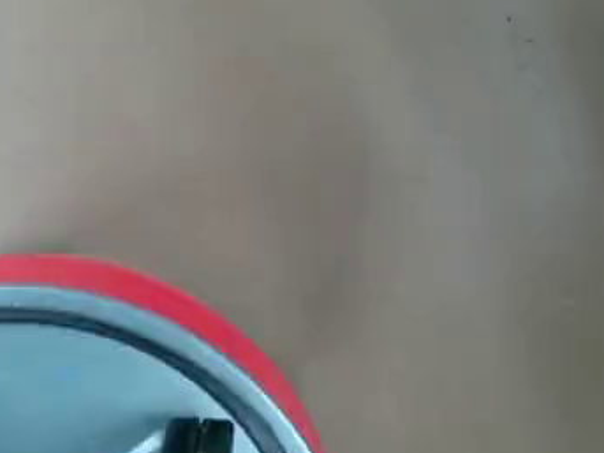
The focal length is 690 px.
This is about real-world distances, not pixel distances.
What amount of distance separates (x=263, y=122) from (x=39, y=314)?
25.0 cm

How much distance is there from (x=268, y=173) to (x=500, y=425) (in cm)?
19.7

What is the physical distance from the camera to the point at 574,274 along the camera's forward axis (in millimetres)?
418

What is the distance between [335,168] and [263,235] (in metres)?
0.06

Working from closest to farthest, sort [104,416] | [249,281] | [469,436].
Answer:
[104,416] < [249,281] < [469,436]

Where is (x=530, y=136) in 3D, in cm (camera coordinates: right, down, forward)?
(13.4, -5.3, 41.6)

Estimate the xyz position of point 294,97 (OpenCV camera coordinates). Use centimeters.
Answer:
(-0.5, -7.2, 38.4)

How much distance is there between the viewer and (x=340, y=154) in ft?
1.27

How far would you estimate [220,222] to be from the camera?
0.37 m

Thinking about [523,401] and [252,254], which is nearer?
[252,254]

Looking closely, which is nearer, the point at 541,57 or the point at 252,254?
the point at 252,254

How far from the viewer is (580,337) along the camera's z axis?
0.42 m

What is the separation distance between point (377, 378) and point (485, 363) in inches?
2.55

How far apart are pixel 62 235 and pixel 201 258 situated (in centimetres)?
7.5

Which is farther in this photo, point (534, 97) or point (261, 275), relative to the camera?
point (534, 97)

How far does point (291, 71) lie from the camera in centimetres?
38.4

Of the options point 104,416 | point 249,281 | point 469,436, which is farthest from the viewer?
point 469,436

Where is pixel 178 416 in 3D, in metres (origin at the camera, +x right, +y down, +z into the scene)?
(-0.028, 0.043, 0.151)

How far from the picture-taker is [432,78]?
0.40 m

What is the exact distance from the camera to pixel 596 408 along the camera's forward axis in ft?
1.37

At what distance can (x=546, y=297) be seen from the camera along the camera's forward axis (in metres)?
0.41

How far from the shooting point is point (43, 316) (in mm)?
144

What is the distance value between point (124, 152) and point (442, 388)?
221 millimetres
